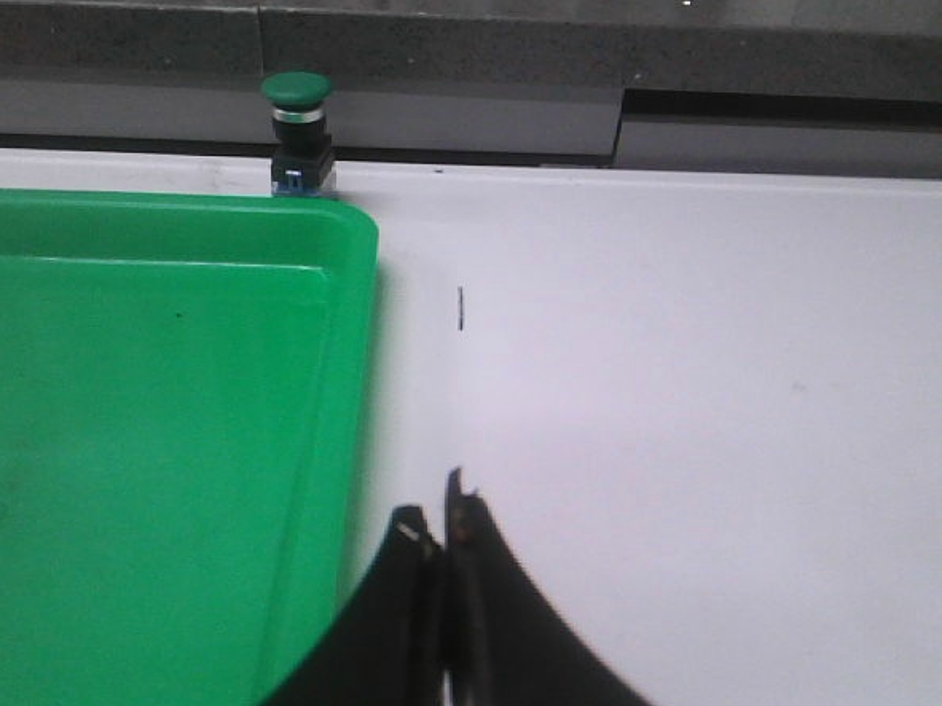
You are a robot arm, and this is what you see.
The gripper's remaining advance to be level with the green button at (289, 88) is 13.5 inches.
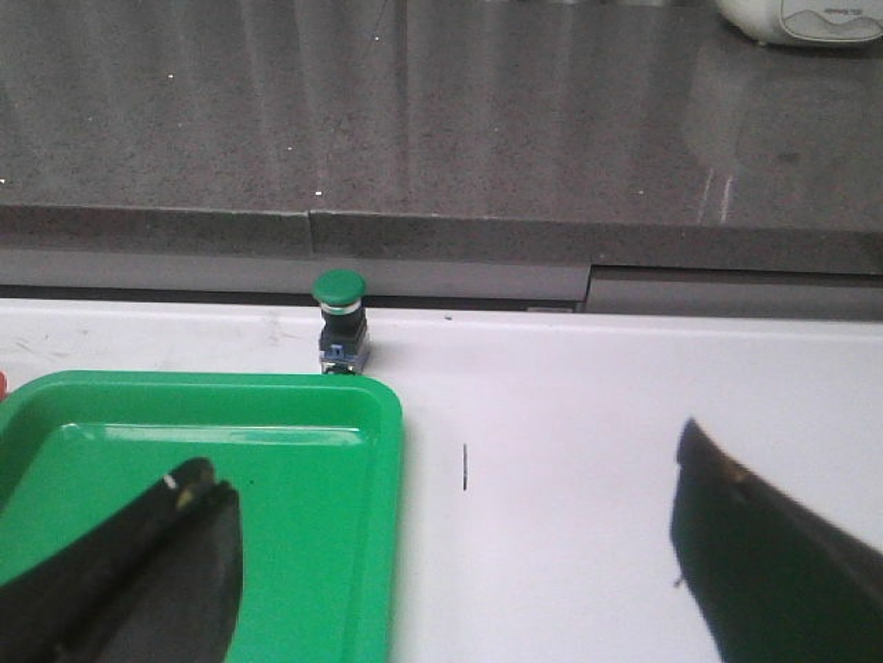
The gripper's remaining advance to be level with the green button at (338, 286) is 14.1 inches.
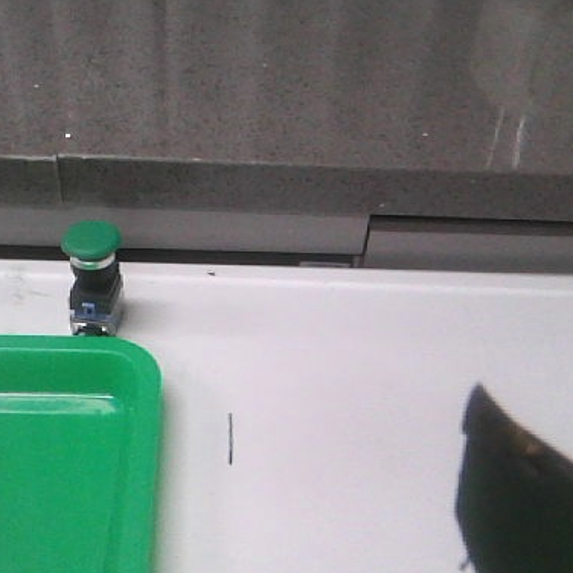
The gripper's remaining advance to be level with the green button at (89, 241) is 14.0 inches.
